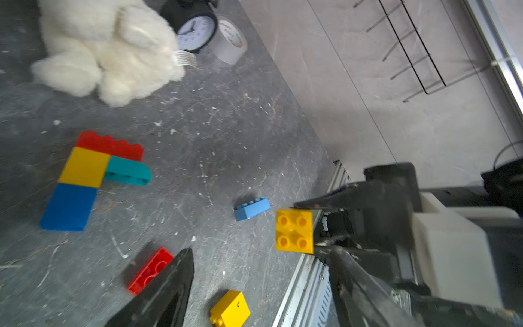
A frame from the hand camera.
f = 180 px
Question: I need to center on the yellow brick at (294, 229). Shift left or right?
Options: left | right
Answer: right

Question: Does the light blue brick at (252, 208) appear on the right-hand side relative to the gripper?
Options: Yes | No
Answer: No

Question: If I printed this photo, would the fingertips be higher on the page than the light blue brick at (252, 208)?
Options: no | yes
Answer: no

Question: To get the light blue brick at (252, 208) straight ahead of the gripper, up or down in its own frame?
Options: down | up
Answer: down

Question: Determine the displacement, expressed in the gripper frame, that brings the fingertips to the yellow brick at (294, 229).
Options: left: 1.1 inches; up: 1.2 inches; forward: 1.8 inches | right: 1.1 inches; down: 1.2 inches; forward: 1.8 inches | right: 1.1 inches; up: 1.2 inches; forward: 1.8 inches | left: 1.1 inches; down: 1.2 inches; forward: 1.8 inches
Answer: right: 1.1 inches; down: 1.2 inches; forward: 1.8 inches

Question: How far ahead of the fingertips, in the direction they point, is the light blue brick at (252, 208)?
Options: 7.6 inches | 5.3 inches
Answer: 7.6 inches

